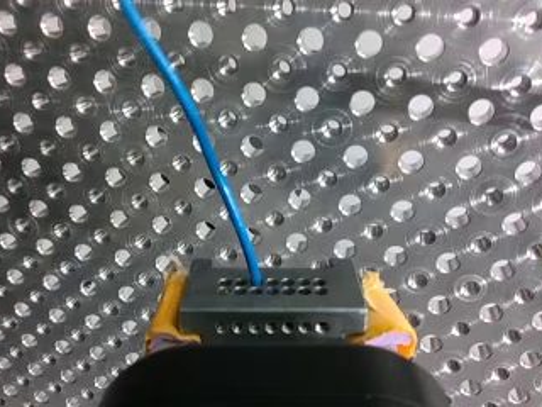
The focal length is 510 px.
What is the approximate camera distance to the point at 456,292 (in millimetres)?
207

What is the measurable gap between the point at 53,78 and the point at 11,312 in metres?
0.131

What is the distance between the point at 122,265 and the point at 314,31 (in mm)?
135

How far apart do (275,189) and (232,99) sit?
0.039 meters

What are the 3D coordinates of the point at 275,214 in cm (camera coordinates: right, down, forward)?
(0.2, 0.5, 21.0)

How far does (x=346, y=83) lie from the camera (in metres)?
0.183

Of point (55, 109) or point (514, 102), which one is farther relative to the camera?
point (55, 109)

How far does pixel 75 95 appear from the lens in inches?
8.16

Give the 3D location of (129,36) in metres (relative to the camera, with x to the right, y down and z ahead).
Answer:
(-0.053, -0.062, 0.193)

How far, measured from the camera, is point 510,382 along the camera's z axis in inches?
8.60

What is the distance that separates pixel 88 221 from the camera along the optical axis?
0.231 meters

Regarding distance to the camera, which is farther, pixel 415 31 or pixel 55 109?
pixel 55 109

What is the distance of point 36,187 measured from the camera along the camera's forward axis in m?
0.229

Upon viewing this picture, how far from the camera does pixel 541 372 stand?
0.213m

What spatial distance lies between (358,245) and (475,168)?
0.173ft

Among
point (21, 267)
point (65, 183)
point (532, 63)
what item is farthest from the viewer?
point (21, 267)

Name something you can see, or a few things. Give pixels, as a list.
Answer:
- grey block [275,294]
- blue cable [202,133]

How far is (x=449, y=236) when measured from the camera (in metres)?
0.198
